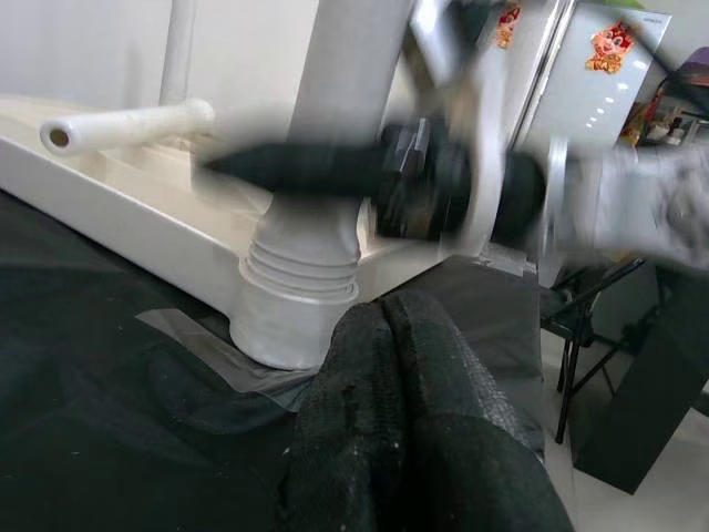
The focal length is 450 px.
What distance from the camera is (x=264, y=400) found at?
206 mm

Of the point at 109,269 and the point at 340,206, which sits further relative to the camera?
the point at 109,269

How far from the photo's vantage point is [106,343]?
8.45 inches

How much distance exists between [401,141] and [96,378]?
0.542ft

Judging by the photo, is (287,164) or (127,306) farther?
(127,306)

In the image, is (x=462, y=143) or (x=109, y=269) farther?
(x=109, y=269)

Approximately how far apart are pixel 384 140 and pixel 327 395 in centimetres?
14.5

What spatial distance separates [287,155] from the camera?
0.175 meters

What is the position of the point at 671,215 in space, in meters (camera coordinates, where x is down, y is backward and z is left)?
(-0.025, -0.217, -0.151)

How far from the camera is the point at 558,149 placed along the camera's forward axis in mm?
212

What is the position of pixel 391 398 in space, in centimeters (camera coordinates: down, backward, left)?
(1.9, -6.4, -0.4)

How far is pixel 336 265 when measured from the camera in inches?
8.76

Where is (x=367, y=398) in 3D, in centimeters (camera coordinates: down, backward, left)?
(1.9, -6.3, -0.1)

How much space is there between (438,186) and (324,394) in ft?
0.462

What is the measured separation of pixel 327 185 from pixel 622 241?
0.150 m

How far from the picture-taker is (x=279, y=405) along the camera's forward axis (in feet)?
0.675

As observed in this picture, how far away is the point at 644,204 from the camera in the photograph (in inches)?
8.52

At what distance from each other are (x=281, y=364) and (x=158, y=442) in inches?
2.86

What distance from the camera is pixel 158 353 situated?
217 millimetres

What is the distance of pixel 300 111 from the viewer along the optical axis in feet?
0.684

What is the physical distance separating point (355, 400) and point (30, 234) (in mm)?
318
